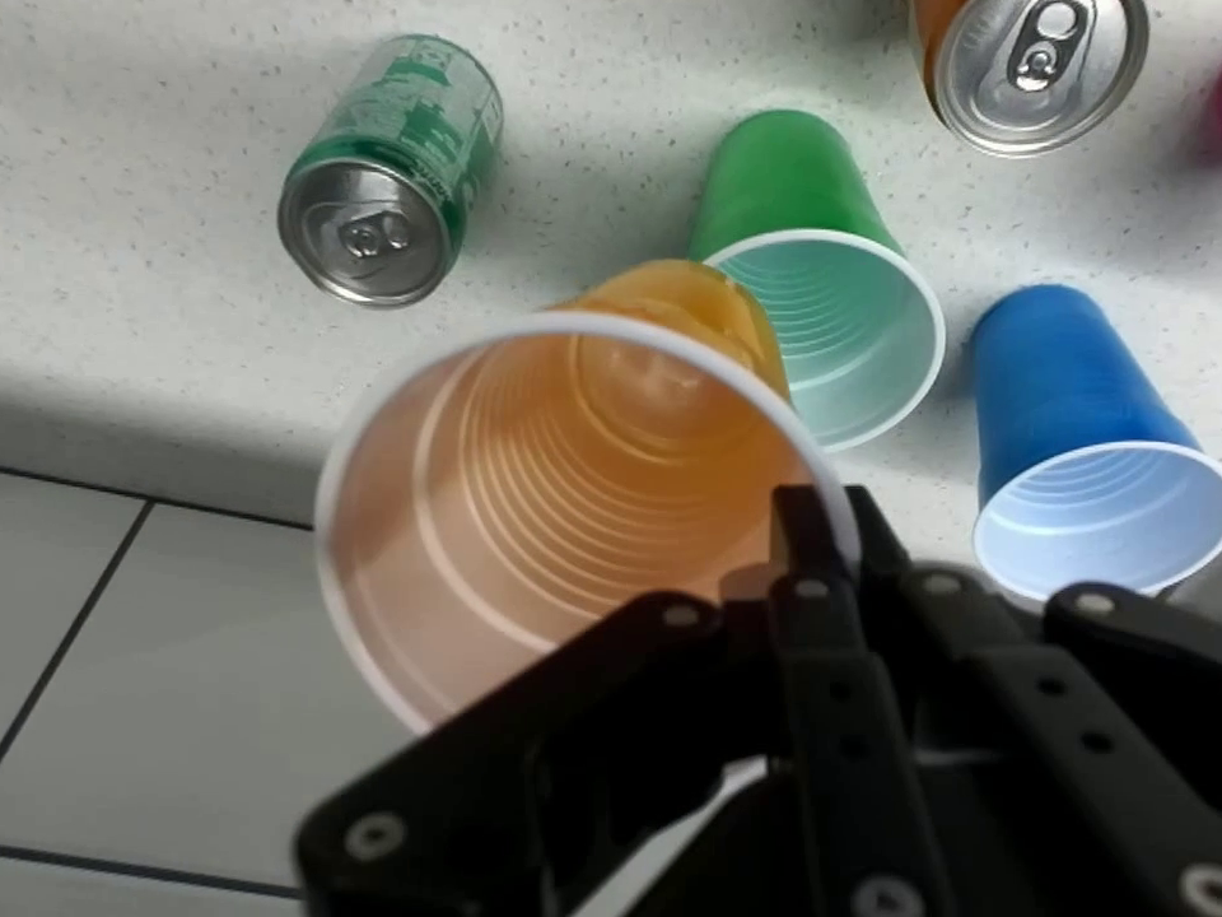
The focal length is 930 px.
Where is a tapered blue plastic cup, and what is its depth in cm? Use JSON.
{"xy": [1108, 494], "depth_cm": 37.9}
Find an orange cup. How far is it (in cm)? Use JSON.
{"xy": [559, 466], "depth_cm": 22.0}
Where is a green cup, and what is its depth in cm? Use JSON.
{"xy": [791, 233], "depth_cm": 27.0}
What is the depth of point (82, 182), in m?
0.415
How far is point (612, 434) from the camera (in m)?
0.234
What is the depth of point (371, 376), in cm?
48.2
